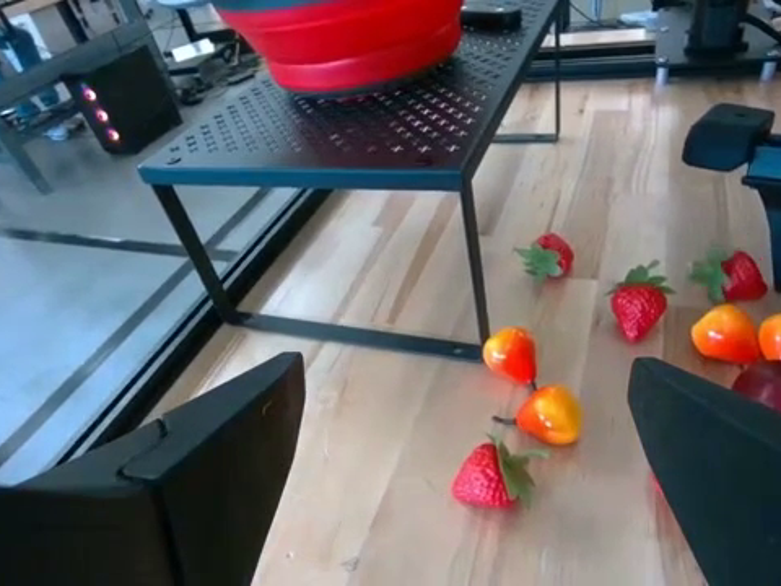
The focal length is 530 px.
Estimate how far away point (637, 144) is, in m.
0.52
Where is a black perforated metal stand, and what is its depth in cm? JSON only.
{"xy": [401, 139], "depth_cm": 29.5}
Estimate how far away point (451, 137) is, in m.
0.28
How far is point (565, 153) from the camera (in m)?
0.53
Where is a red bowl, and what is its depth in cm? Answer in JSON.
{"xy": [335, 46], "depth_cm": 31.5}
